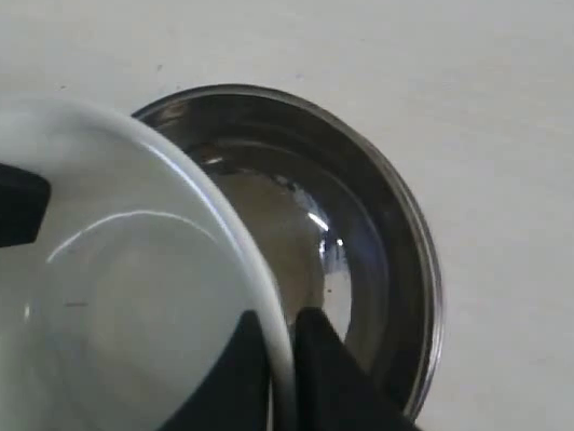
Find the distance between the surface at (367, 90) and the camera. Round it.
Around 0.24 meters.
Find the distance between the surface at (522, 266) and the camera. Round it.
Around 0.21 meters.
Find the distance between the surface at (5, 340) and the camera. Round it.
Around 0.16 meters.
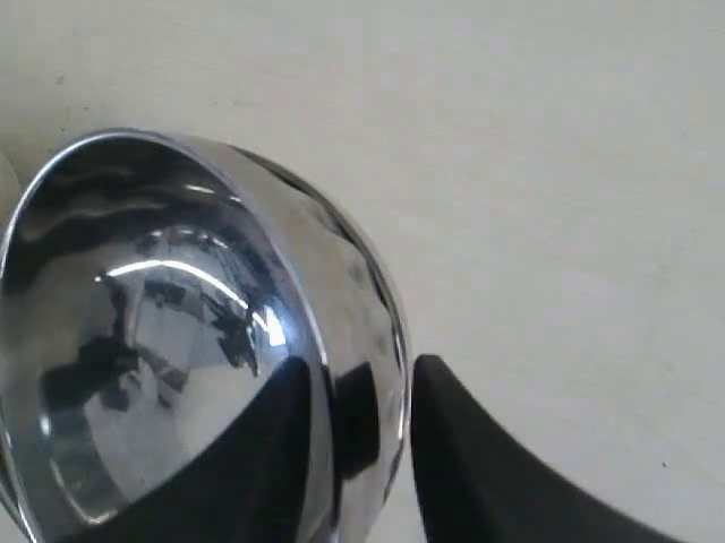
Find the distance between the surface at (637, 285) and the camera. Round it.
Around 0.20 meters.
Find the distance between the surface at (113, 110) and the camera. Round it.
Around 0.24 meters.
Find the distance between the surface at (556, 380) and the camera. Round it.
Around 0.20 meters.
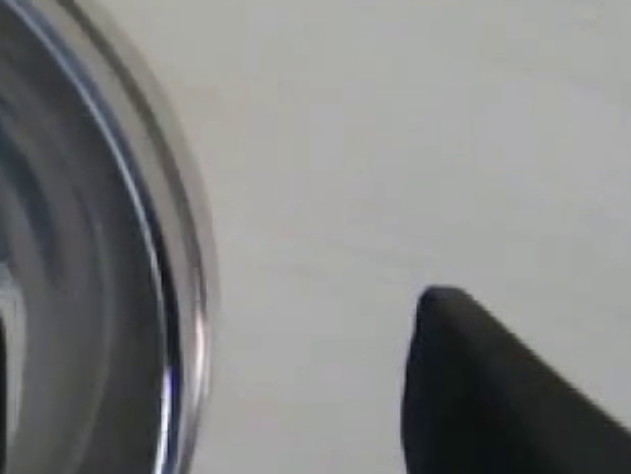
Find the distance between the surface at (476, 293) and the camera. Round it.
Around 0.21 meters.
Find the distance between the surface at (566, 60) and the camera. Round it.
Around 0.20 meters.
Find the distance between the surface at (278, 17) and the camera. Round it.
Around 0.20 meters.
